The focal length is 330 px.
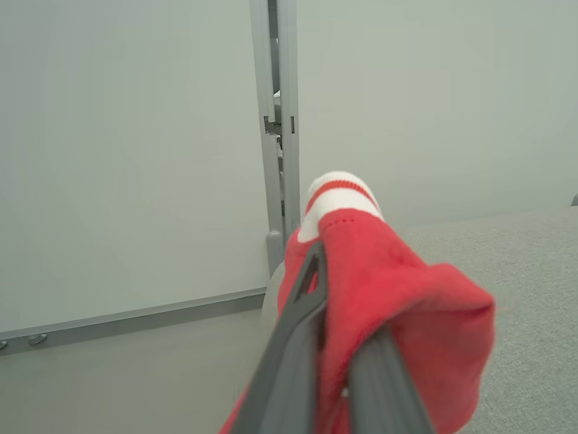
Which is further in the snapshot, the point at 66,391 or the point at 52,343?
the point at 52,343

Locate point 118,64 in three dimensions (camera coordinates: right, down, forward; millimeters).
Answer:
(-284, -256, 582)

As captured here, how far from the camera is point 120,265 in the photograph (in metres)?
0.721

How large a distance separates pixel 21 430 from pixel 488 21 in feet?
3.909

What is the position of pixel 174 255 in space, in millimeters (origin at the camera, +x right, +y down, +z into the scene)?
(-243, 85, 738)

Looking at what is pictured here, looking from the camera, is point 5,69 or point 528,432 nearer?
point 528,432

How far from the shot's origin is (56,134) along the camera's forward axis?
1.982 ft

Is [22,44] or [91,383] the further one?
[91,383]

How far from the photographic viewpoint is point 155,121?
62.9 centimetres

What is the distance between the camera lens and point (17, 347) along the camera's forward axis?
783 millimetres

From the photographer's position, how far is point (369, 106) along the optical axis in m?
0.684

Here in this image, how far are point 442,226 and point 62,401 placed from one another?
76.2 centimetres

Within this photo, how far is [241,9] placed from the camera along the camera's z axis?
0.585 m

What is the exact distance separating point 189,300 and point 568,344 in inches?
28.24

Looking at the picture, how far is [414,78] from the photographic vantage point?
0.676m

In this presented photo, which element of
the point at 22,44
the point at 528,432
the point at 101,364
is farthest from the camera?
the point at 101,364

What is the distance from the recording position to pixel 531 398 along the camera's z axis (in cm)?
22.0

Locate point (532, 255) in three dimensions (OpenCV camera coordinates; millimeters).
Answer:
(310, 49, 386)

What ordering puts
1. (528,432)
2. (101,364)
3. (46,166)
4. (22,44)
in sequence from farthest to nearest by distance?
(101,364) → (46,166) → (22,44) → (528,432)

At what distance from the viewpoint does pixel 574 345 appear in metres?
0.254

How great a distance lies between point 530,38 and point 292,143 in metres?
0.586

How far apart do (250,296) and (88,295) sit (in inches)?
14.28

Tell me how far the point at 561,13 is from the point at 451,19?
0.289 meters
